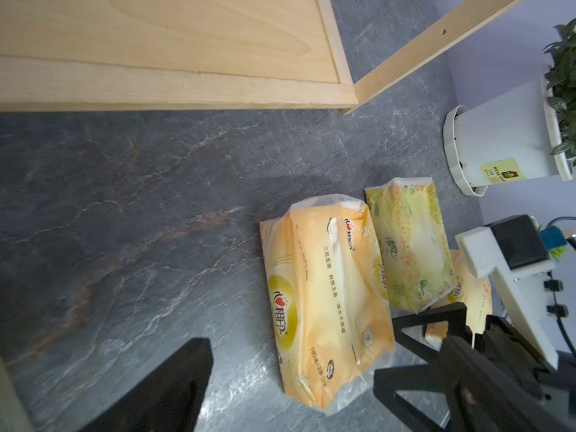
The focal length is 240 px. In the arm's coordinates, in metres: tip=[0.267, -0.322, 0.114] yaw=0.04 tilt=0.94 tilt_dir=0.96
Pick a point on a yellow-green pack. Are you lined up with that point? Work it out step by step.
Yellow-green pack: at (402, 203)
Spot straight below the gripper: (229, 316)
Error right in the picture ~ 0.149 m
Error up in the picture ~ 0.091 m
Picture right, in the arm's axes = (cos(yaw), sin(yaw)) = (cos(0.04), sin(0.04)) = (0.999, 0.040)
Picture up, in the arm's axes = (-sin(yaw), cos(yaw)) = (-0.040, 0.999)
Move = error right * picture right + error up * picture up = 0.149 * (0.999, 0.040) + 0.091 * (-0.040, 0.999) = (0.145, 0.097) m
Goal = tip + move = (0.267, -0.322) + (0.145, 0.097) = (0.412, -0.225) m
Length of the move = sqrt(0.145**2 + 0.097**2) = 0.174 m
Lined up (within 0.02 m)? 0.174 >= 0.02, so no
